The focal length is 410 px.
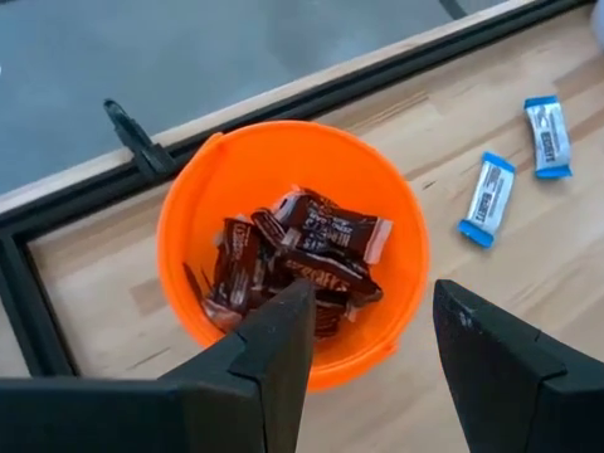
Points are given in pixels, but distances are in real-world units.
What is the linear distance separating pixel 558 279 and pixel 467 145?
0.498ft

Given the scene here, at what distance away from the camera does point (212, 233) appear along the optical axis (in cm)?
29.1

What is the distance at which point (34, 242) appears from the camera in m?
0.329

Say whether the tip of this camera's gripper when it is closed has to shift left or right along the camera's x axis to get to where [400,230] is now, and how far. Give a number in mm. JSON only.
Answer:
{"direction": "right", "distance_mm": 42}

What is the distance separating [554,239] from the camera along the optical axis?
360 millimetres

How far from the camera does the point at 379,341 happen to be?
0.212 m

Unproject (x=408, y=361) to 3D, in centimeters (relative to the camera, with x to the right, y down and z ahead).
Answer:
(8.5, 10.8, 31.6)

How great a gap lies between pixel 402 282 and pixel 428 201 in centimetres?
14.5

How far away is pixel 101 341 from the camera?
308 mm

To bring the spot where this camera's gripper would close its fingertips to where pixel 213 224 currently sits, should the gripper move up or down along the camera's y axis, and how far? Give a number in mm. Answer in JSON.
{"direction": "up", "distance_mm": 21}

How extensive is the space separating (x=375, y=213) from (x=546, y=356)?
0.685ft

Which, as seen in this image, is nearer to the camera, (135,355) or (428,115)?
(135,355)

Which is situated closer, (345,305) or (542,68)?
(345,305)

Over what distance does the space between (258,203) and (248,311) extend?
7.8 centimetres

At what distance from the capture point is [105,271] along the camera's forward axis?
0.326m

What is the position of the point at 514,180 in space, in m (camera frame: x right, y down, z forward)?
(0.207, -0.045, 0.378)

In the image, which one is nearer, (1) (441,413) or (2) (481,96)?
(1) (441,413)

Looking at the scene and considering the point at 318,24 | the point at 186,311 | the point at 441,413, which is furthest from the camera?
the point at 318,24

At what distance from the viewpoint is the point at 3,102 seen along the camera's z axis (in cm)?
134.4

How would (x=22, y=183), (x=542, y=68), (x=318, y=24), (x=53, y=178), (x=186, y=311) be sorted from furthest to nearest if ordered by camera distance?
(x=318, y=24)
(x=22, y=183)
(x=542, y=68)
(x=53, y=178)
(x=186, y=311)

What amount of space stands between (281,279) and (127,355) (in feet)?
0.423

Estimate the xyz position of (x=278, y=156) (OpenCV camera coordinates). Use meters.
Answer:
(-0.014, -0.045, 0.268)

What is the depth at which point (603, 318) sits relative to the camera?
1.107ft

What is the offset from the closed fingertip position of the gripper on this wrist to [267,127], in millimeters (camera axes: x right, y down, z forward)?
(-41, -79, 139)

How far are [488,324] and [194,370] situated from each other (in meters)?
0.053

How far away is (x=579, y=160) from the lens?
0.392m

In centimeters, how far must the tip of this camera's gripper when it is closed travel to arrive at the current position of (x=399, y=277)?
14.8
